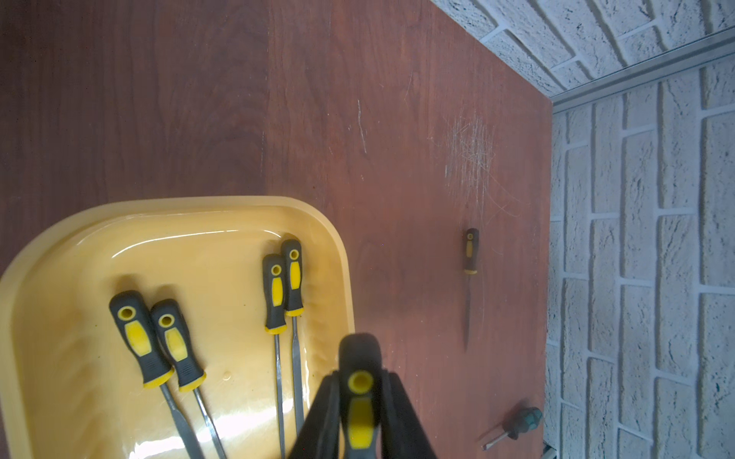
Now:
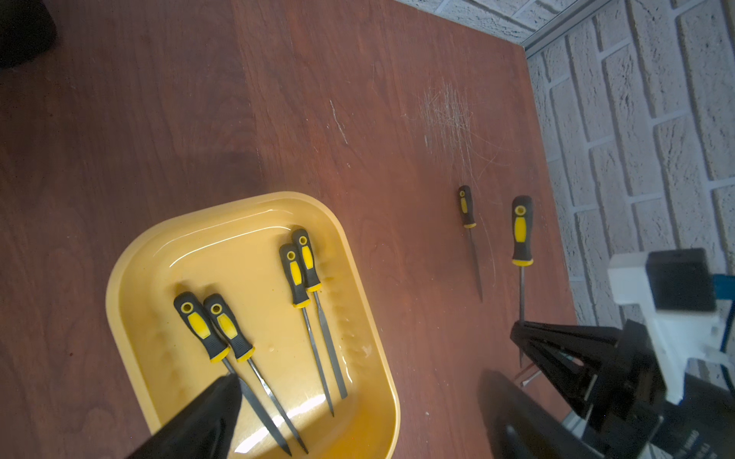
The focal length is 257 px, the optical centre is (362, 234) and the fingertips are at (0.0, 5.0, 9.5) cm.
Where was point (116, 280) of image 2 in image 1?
[21, 275]
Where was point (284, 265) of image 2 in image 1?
[266, 279]
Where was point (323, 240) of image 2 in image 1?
[317, 259]
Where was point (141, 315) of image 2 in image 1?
[59, 312]
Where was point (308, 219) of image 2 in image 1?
[305, 231]
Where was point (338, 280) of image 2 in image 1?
[324, 310]
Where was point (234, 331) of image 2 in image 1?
[184, 352]
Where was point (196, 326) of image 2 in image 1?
[134, 338]
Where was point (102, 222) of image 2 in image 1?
[31, 175]
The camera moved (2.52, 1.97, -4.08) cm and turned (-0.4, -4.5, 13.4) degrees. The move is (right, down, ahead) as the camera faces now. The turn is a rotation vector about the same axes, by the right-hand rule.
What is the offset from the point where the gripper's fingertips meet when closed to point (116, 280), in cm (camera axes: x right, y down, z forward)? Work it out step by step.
In image 1: (21, 275)
Lens distortion: small
Without the rotation = (21, 275) rotated by (0.4, 4.5, -13.4) degrees = (88, 338)
Disparity in y = 338 - 280 = 58 px
Pixels from centre = 338 - 234 = 104 px
Depth = (focal length * move down - pixels from centre * move ahead) / disparity = (257 * 1.97 - 104 * (-4.08)) / 58 = (506.29 - (-424.32)) / 58 = 930.61 / 58 = 16.0 cm
Right of the camera ≈ -15.3 cm
Down from the camera ≈ 2.7 cm
From the fingertips = (right, down, depth) - fingertips = (-15.3, 2.7, 16.0) - (0.0, 5.0, 9.5) = (-15.3, -2.3, 6.5) cm
Between the fingers? no
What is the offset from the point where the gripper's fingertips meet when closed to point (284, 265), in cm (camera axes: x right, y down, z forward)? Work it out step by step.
In image 1: (266, 279)
Lens distortion: small
Without the rotation = (266, 279) rotated by (0.4, 4.5, -13.4) degrees = (301, 294)
Disparity in y = 294 - 265 = 29 px
Pixels from centre = 294 - 234 = 60 px
Depth = (focal length * move down - pixels from centre * move ahead) / disparity = (257 * 1.97 - 60 * (-4.08)) / 29 = (506.29 - (-244.8)) / 29 = 751.09 / 29 = 25.9 cm
Right of the camera ≈ -7.8 cm
Down from the camera ≈ 2.9 cm
From the fingertips = (right, down, depth) - fingertips = (-7.8, 2.9, 25.9) - (0.0, 5.0, 9.5) = (-7.8, -2.1, 16.4) cm
Between the fingers? no
